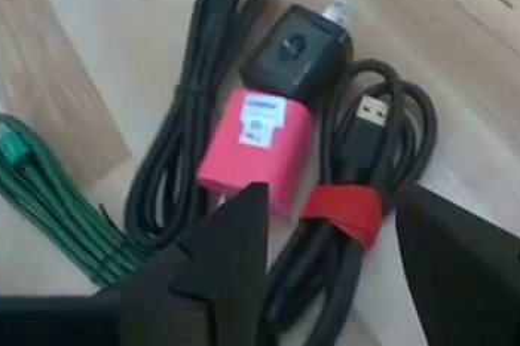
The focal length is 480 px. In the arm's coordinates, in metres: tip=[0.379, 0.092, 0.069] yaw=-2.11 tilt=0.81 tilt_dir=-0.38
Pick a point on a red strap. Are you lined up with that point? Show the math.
Red strap: pixel (349, 204)
Spot straight below the gripper: (350, 247)
Gap right in the picture ≈ 0.001 m
Gap up in the picture ≈ 0.014 m
Picture right, in the arm's axes = (cos(yaw), sin(yaw)) = (cos(-2.11), sin(-2.11)) = (-0.513, -0.858)
Picture up, in the arm's axes = (-sin(yaw), cos(yaw)) = (0.858, -0.513)
Move = gap right × picture right + gap up × picture up = 0.001 × (-0.513, -0.858) + 0.014 × (0.858, -0.513) = (0.011, -0.008) m
Goal = tip + move = (0.379, 0.092) + (0.011, -0.008) = (0.390, 0.084) m
Distance to move = √(0.011² + (-0.008)²) = 0.014 m
Lined up (within 0.02 m)? 0.014 < 0.02, so yes
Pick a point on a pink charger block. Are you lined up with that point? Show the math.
Pink charger block: pixel (254, 150)
Spot straight below the gripper: (350, 247)
Gap right in the picture ≈ -0.032 m
Gap up in the picture ≈ 0.033 m
Picture right, in the arm's axes = (cos(yaw), sin(yaw)) = (cos(-2.11), sin(-2.11)) = (-0.513, -0.858)
Picture up, in the arm's axes = (-sin(yaw), cos(yaw)) = (0.858, -0.513)
Move = gap right × picture right + gap up × picture up = -0.032 × (-0.513, -0.858) + 0.033 × (0.858, -0.513) = (0.045, 0.011) m
Goal = tip + move = (0.379, 0.092) + (0.045, 0.011) = (0.424, 0.103) m
Distance to move = √(0.045² + 0.011²) = 0.046 m
Lined up (within 0.02 m)? 0.046 ≥ 0.02, so no
